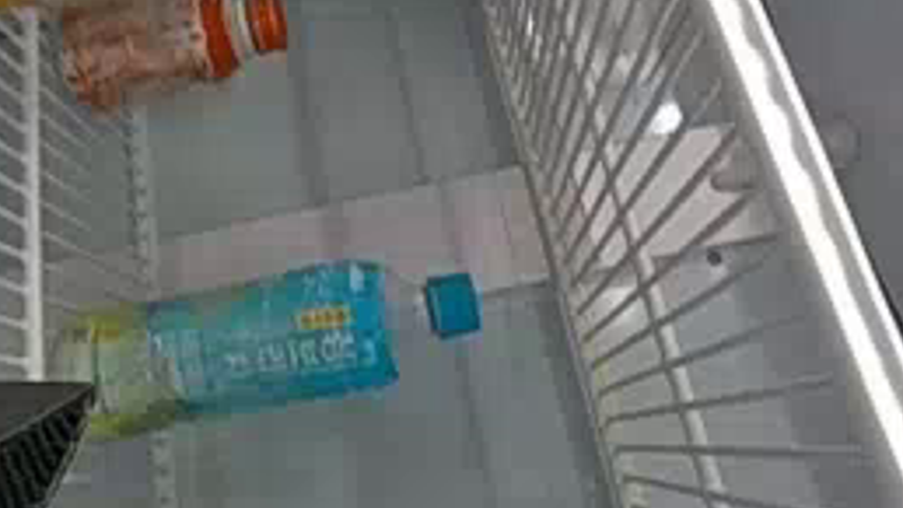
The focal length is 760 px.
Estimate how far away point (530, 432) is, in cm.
49.5
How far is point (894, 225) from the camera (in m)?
0.46
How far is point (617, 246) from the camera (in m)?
0.49
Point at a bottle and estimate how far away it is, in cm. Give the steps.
Position in the image: (267, 345)
Edge pixels: (256, 281), (280, 405)
Size in the image = √((280 - 256)² + (405 - 281)²) = 126 px
Real size ≈ 5.9 cm
Distance from the camera = focal length × real size / size in the image = 760 × 5.9 / 126 = 35.6 cm
